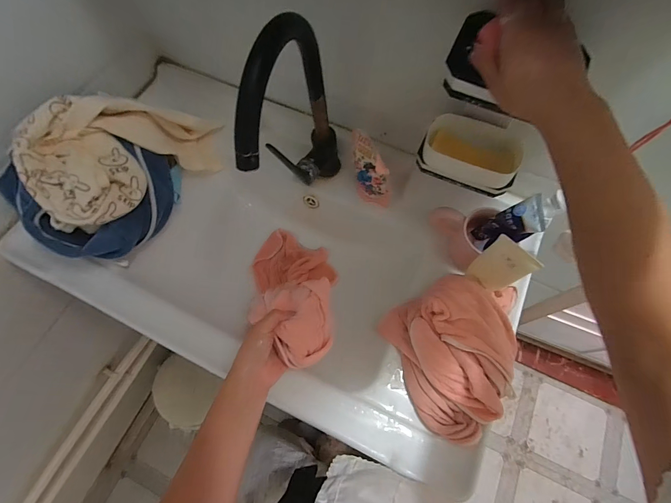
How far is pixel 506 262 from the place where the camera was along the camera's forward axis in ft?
1.44

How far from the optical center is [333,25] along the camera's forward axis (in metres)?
0.56

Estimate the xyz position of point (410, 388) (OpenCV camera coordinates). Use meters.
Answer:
(0.107, 0.197, 0.481)

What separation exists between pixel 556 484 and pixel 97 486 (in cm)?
141.3

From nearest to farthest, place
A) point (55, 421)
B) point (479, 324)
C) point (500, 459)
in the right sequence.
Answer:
1. point (479, 324)
2. point (55, 421)
3. point (500, 459)

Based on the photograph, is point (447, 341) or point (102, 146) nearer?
point (447, 341)

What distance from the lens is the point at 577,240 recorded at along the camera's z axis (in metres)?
0.29

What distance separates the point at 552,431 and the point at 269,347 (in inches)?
45.90

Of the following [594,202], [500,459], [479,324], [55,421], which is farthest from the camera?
[500,459]

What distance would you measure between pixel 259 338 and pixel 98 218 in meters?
0.28

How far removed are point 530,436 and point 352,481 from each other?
41.66 inches

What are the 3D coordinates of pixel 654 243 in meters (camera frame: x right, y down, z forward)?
(0.235, -0.006, 0.247)

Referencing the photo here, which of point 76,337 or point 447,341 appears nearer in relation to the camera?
point 447,341

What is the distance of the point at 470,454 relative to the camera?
1.427 ft

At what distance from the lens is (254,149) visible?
32.4 centimetres

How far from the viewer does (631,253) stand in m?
0.26

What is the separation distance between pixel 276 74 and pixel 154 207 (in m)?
0.30

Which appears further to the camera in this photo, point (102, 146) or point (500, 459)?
point (500, 459)

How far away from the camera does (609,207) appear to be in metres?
0.26

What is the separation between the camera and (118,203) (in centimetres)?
47.7

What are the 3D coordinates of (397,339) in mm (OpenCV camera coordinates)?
(94, 133, 503)

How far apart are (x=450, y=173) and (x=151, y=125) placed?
469 millimetres

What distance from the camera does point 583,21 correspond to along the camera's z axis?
0.40 meters
